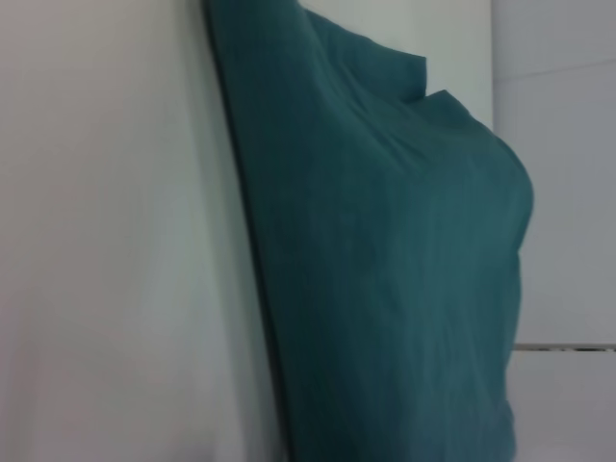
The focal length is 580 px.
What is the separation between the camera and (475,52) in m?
0.720

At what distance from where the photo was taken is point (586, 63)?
780mm

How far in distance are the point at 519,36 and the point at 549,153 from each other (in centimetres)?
18.9

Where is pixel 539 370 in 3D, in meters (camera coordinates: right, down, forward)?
(0.283, 0.161, 0.704)

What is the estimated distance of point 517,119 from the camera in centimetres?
80.5

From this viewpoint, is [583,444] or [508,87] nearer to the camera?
[583,444]

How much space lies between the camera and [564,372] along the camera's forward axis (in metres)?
0.690

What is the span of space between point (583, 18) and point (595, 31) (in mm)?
26

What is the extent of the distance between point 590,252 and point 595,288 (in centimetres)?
4.4

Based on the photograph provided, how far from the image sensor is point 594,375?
2.214 ft

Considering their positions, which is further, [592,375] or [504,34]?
[504,34]

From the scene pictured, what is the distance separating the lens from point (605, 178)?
0.728 meters

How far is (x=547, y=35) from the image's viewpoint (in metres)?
0.818

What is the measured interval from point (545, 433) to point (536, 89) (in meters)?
0.447

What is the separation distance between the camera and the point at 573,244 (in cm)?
72.5

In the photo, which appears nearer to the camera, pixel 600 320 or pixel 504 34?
pixel 600 320

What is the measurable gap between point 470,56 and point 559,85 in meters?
0.191

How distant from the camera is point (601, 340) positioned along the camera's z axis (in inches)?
26.82

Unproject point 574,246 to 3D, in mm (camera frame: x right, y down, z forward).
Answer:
(333, 15, 724)

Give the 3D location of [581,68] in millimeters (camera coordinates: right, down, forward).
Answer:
(369, -219, 780)

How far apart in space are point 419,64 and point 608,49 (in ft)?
1.632
